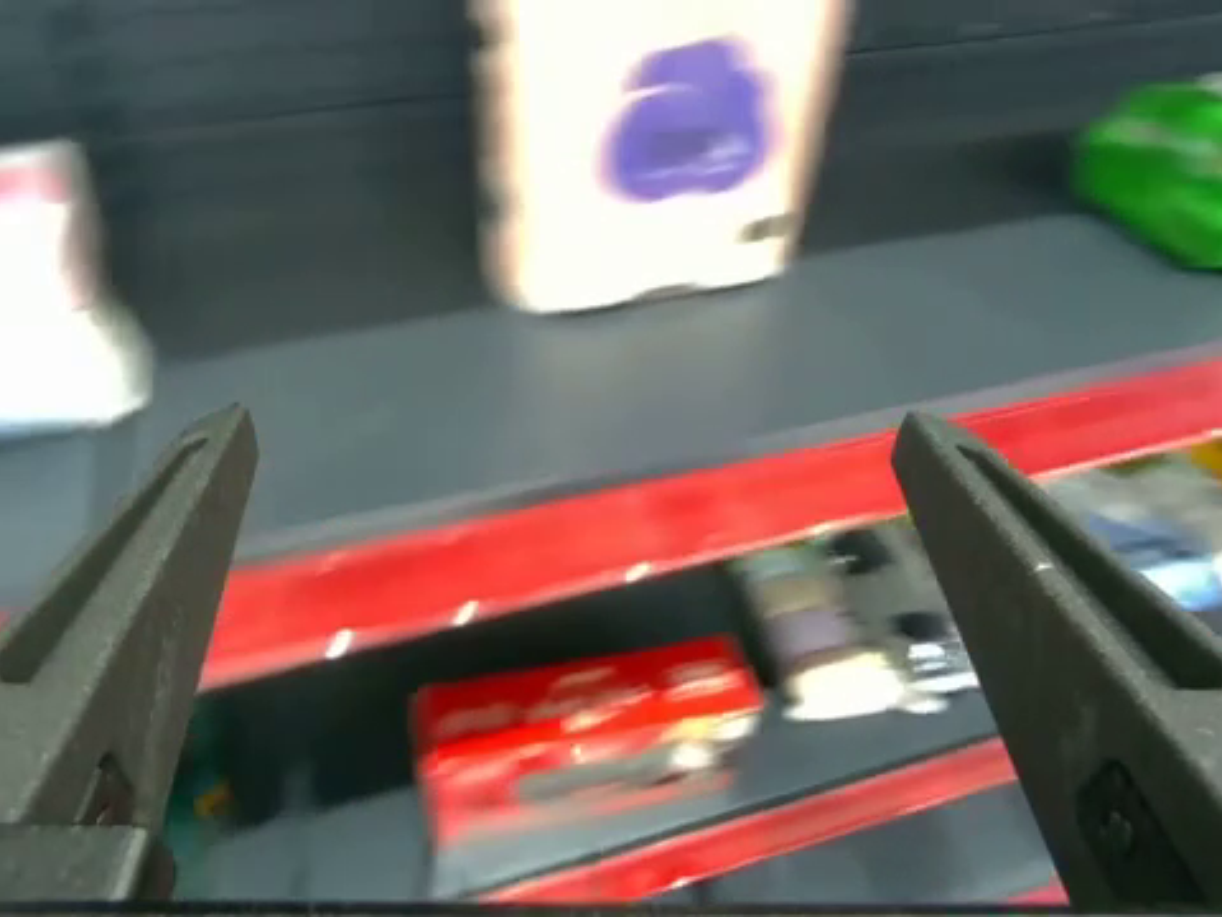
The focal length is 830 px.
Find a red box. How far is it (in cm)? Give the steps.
Location: (574, 739)
Edges: (418, 767), (761, 703)
Size in pixels = sqrt((761 - 418)^2 + (767 - 703)^2) = 349 px
Actual size ≈ 25.2 cm
Distance from the camera = focal length * actual size / size in pixels = 830 * 25.2 / 349 = 59.9 cm
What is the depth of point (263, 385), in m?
0.396
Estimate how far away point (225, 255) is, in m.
0.490
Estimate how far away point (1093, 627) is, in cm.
8.4
